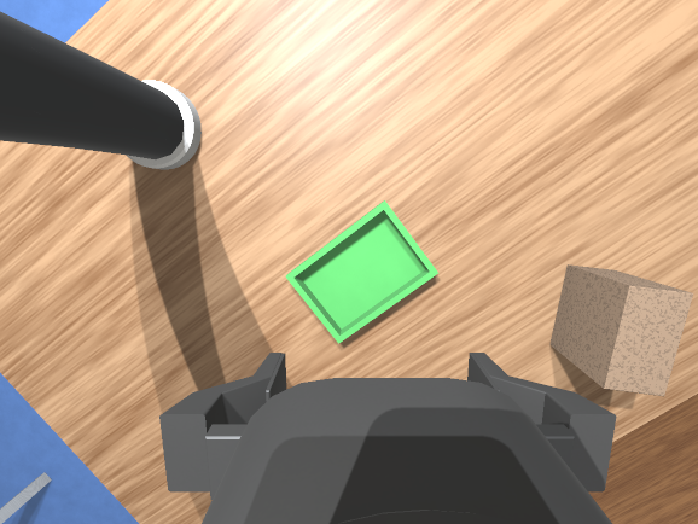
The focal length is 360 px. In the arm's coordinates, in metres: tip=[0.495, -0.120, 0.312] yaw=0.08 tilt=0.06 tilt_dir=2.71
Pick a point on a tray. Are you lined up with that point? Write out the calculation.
Tray: at (361, 272)
Where the gripper would land: (373, 262)
Gap right in the image ≈ -0.013 m
Gap up in the image ≈ -0.011 m
Image right, in the arm's axes = (cos(yaw), sin(yaw)) = (cos(0.08), sin(0.08)) = (0.997, 0.080)
Image up, in the arm's axes = (-sin(yaw), cos(yaw)) = (-0.080, 0.997)
Move = gap right * image right + gap up * image up = -0.013 * (0.997, 0.080) + (-0.011) * (-0.080, 0.997) = (-0.012, -0.012) m
Goal = tip + move = (0.495, -0.120) + (-0.012, -0.012) = (0.483, -0.132) m
Length of the move = sqrt((-0.012)^2 + (-0.012)^2) = 0.017 m
Lined up (within 0.02 m)? 0.017 < 0.02, so yes
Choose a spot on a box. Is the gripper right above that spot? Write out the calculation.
Box: at (620, 329)
Where the gripper would land: (373, 262)
Gap right in the image ≈ 0.213 m
Gap up in the image ≈ -0.039 m
Image right, in the arm's axes = (cos(yaw), sin(yaw)) = (cos(0.08), sin(0.08)) = (0.997, 0.080)
Image up, in the arm's axes = (-sin(yaw), cos(yaw)) = (-0.080, 0.997)
Move = gap right * image right + gap up * image up = 0.213 * (0.997, 0.080) + (-0.039) * (-0.080, 0.997) = (0.215, -0.022) m
Goal = tip + move = (0.495, -0.120) + (0.215, -0.022) = (0.710, -0.142) m
Length of the move = sqrt(0.215^2 + (-0.022)^2) = 0.216 m
Lined up (within 0.02 m)? 0.216 >= 0.02, so no
